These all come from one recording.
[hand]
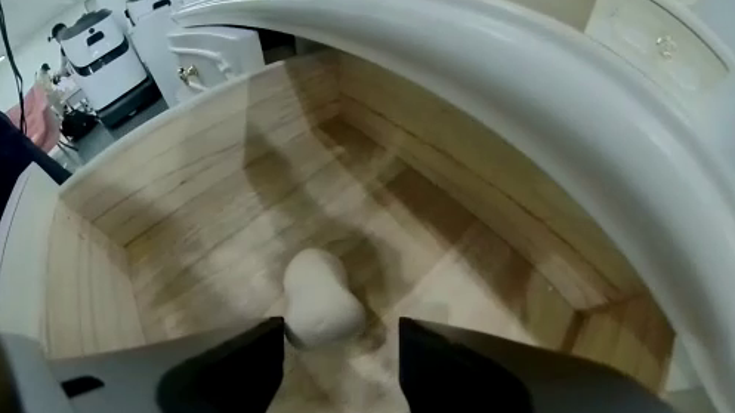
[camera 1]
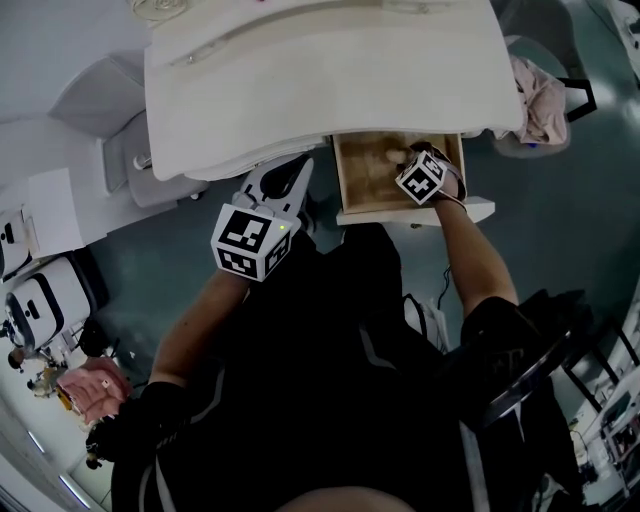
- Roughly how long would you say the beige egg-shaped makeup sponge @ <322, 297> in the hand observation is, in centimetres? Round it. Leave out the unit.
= 5
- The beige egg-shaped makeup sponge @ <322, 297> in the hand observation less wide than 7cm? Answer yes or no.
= Yes.
